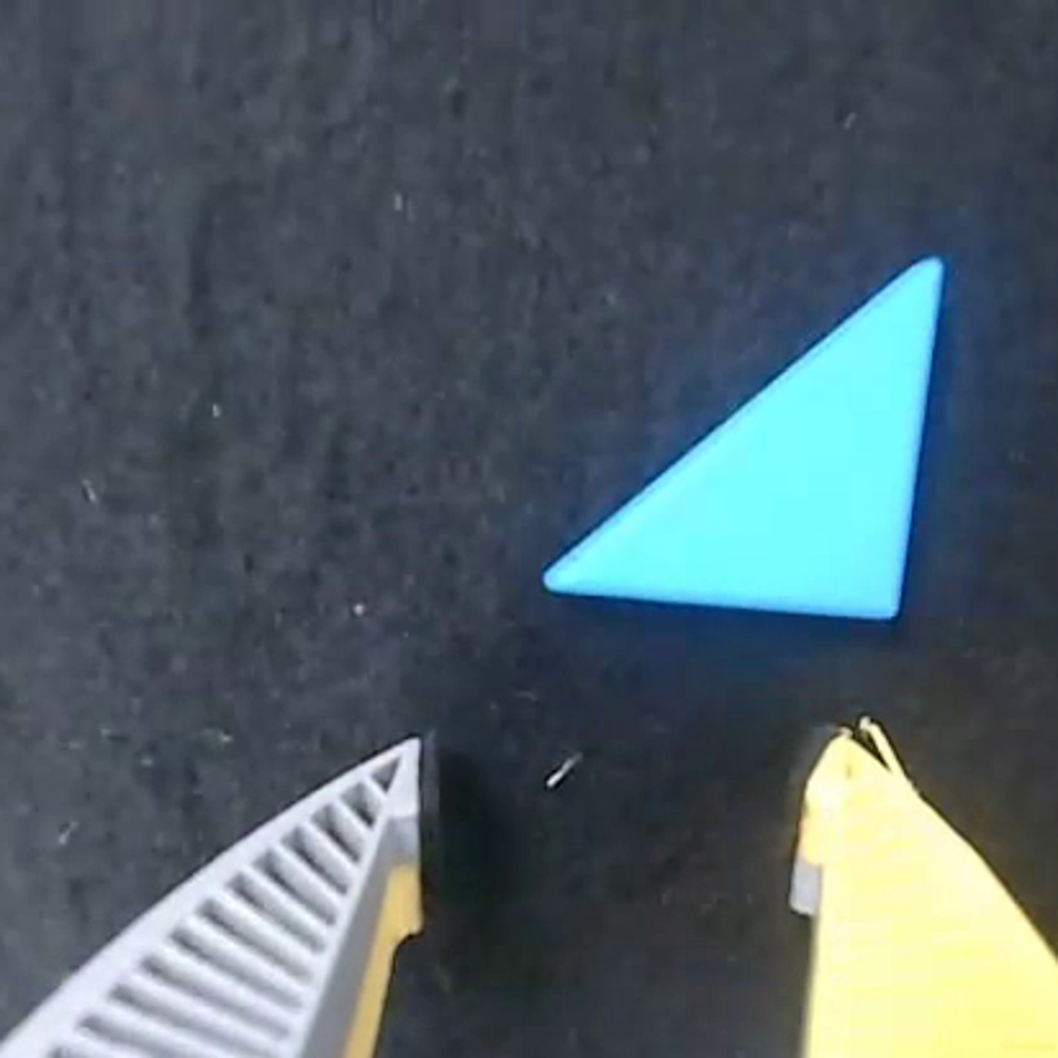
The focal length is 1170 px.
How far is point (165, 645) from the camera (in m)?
0.137
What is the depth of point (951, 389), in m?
0.132
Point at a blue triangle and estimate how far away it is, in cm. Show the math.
Position in the image: (792, 491)
Endpoints: (734, 413), (899, 610)
Size in pixels = sqrt((899 - 734)^2 + (610 - 413)^2) = 257 px
Real size: about 2.9 cm
Depth = focal length * real size / size in pixels = 1170 * 2.9 / 257 = 13.2 cm
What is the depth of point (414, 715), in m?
0.137
